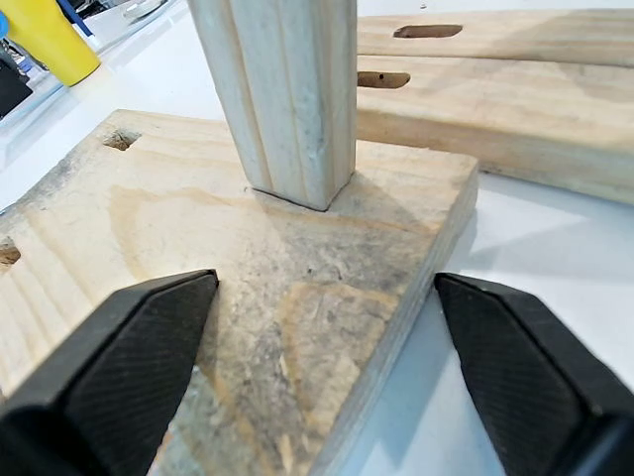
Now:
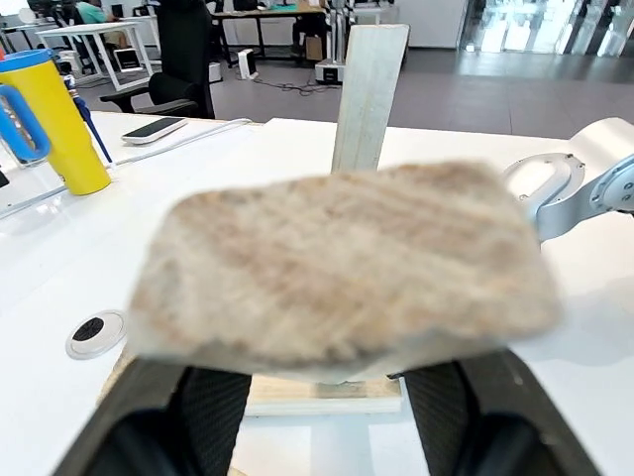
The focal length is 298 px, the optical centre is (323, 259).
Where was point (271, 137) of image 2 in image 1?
out of view
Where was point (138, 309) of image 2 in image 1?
moved
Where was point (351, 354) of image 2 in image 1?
moved
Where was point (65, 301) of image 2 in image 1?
out of view
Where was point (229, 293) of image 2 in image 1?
moved
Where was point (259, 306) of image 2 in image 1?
moved
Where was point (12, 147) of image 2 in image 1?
out of view
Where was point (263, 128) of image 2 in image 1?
out of view
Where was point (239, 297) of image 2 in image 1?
moved
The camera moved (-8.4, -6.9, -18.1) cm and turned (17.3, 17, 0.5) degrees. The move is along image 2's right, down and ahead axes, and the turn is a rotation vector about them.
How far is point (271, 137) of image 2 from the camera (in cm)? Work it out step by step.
Same point in image 1: out of view, so can't triangulate
Depth ~ 65.0 cm
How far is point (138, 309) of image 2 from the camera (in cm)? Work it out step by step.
Same point in image 1: it moved, so can't triangulate
Depth ~ 6.3 cm
